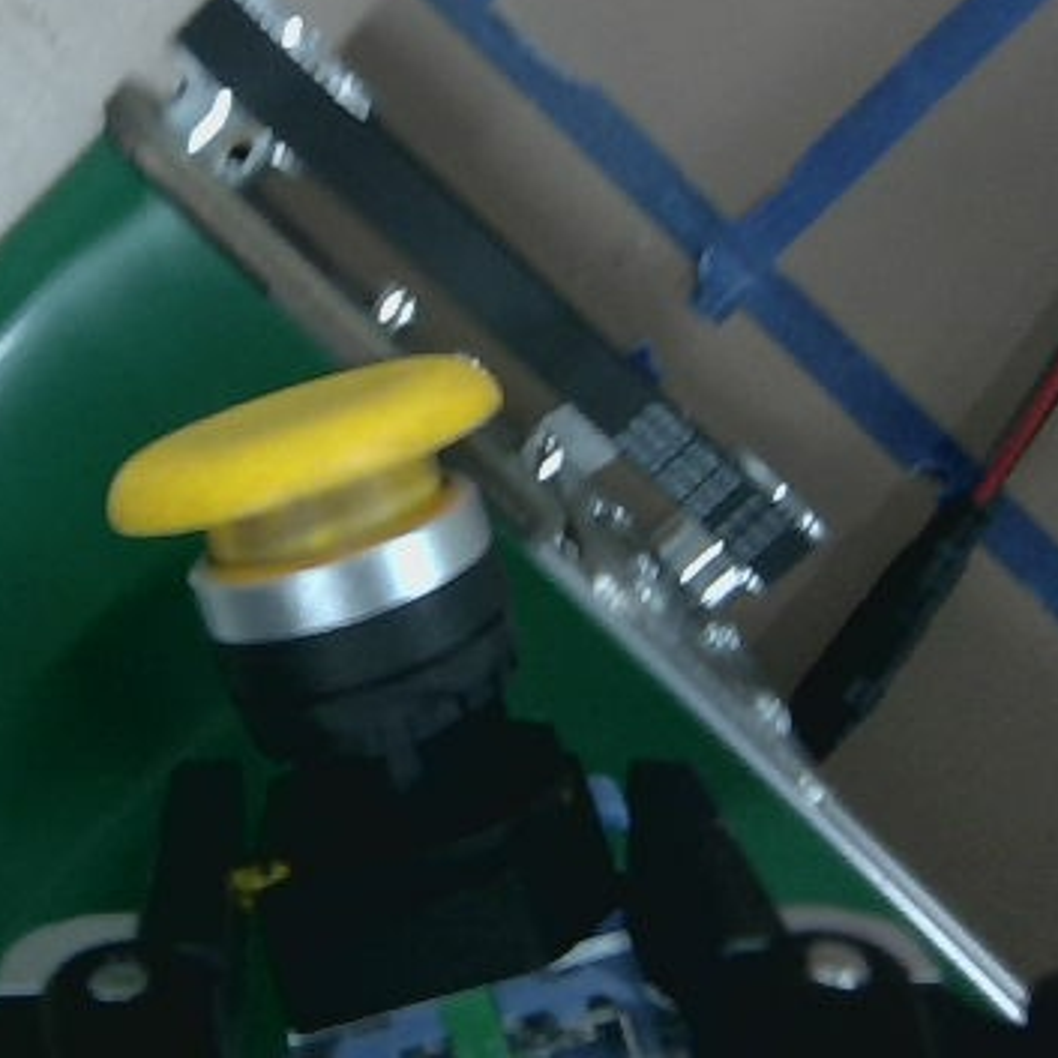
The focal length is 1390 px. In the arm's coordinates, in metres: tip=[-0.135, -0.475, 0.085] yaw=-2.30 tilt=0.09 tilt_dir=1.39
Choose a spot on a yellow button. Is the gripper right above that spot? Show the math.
Yellow button: pixel (316, 490)
Going straight down, the gripper lands at: (430, 842)
Offset right in the image: about -0.012 m
Offset up in the image: about 0.046 m
Image right, in the arm's axes = (cos(yaw), sin(yaw)) = (cos(-2.30), sin(-2.30)) = (-0.666, -0.746)
Image up, in the arm's axes = (-sin(yaw), cos(yaw)) = (0.746, -0.666)
Move = offset right * image right + offset up * image up = -0.012 * (-0.666, -0.746) + 0.046 * (0.746, -0.666) = (0.042, -0.022) m
Target = tip + move = (-0.135, -0.475) + (0.042, -0.022) = (-0.093, -0.497) m
Length of the move = sqrt(0.042^2 + (-0.022)^2) = 0.047 m
Lined up (within 0.02 m)? 0.047 >= 0.02, so no
